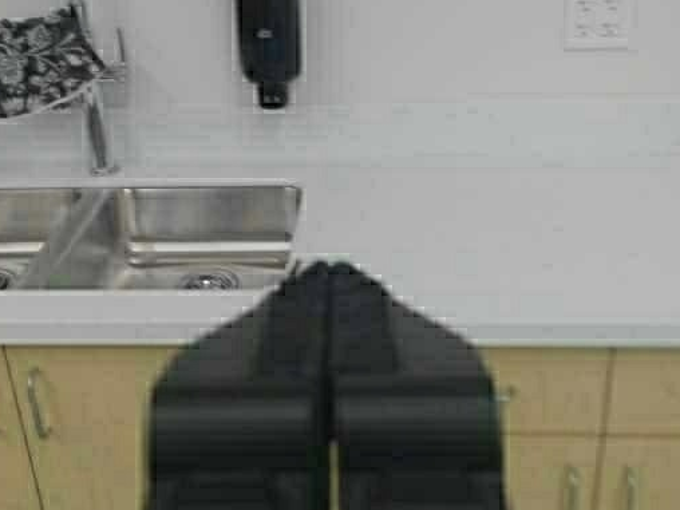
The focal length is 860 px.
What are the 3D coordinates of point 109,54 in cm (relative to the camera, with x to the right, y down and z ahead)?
(-38.6, -33.6, 143.1)

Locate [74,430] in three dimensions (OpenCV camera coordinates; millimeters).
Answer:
(-347, 230, 1134)

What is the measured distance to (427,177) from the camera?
1.399m

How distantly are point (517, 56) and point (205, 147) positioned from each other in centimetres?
55.2

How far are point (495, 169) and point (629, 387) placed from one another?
1.636 ft

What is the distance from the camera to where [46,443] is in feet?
3.774

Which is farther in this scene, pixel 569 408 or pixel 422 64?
pixel 422 64

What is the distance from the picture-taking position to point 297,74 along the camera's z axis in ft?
4.474

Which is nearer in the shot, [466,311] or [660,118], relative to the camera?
[466,311]

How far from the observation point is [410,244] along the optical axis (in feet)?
3.872

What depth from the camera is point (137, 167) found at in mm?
1480

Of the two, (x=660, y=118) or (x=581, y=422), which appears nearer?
(x=581, y=422)

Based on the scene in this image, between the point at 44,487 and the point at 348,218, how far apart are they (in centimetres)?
56.4

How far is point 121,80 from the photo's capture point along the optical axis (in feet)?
4.775

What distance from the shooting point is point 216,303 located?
1.058 meters

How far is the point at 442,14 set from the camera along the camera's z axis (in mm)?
1378

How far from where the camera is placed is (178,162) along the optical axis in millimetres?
1493

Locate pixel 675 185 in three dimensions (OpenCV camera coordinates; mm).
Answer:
(525, -109, 1326)

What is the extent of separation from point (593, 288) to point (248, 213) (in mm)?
602

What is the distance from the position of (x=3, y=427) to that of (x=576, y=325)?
2.448 ft

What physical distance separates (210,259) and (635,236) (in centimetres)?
67.8
